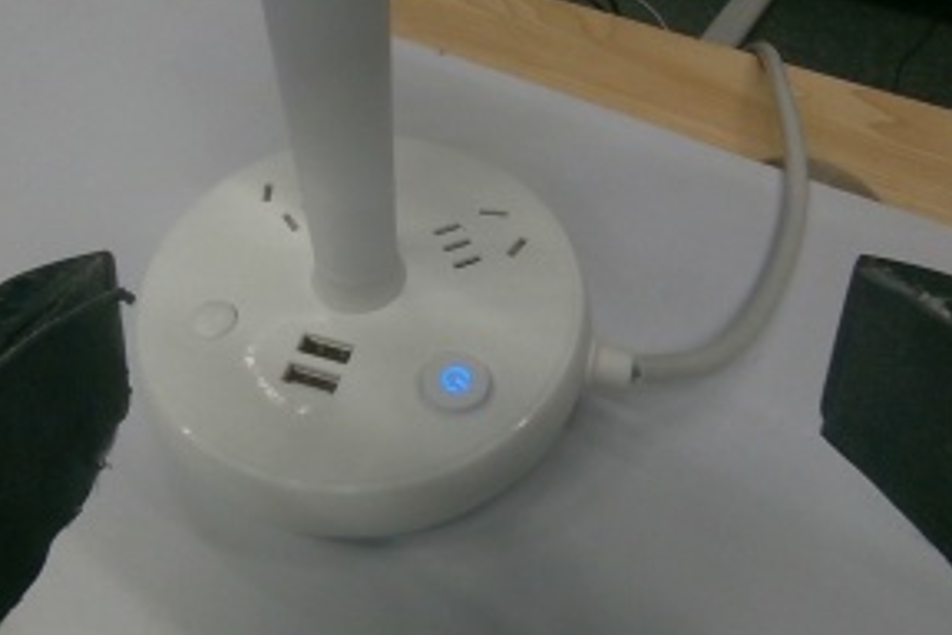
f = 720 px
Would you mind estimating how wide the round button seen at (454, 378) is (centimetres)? ~1.6 cm
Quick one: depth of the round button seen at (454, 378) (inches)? ~6.4 in
